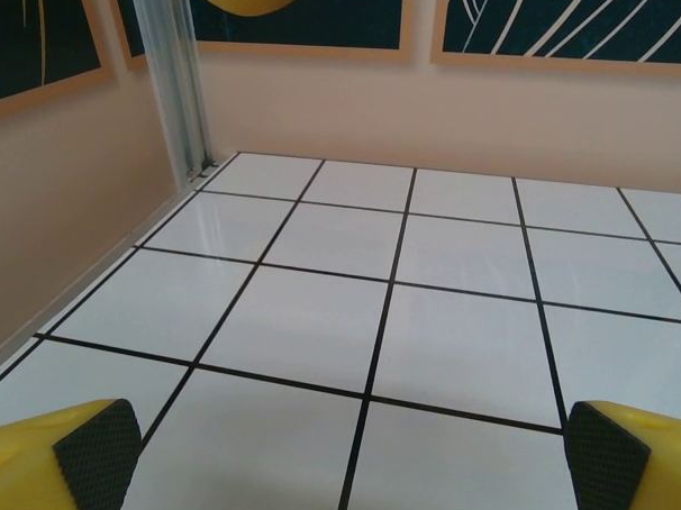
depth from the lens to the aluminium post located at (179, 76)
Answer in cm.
47.2 centimeters
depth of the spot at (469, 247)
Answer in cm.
34.9 centimeters
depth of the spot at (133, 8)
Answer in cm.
42.4 centimeters
